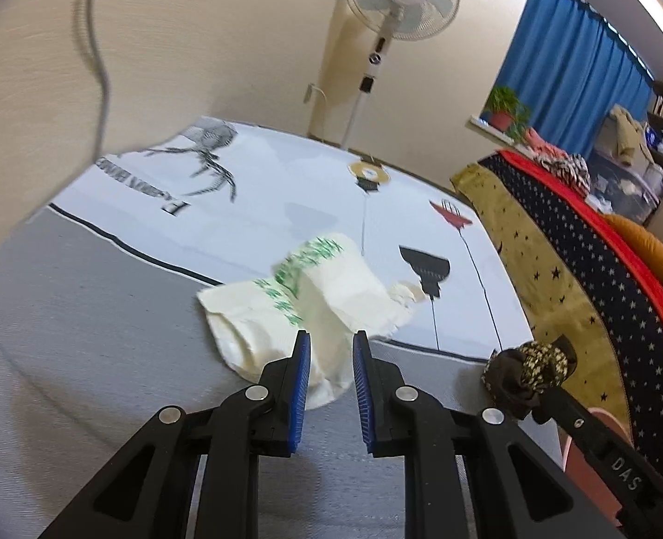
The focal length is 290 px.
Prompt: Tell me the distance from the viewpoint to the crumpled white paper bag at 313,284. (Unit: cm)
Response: 16.8 centimetres or so.

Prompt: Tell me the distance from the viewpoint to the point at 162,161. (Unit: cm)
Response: 26.5 centimetres or so.

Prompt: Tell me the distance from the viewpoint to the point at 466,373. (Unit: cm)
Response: 18.1 centimetres or so.

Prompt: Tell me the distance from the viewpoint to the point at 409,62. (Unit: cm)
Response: 103.8 centimetres or so.

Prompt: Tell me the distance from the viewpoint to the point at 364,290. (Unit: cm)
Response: 17.0 centimetres or so.

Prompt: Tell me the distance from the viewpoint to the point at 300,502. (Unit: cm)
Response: 9.7 centimetres or so.

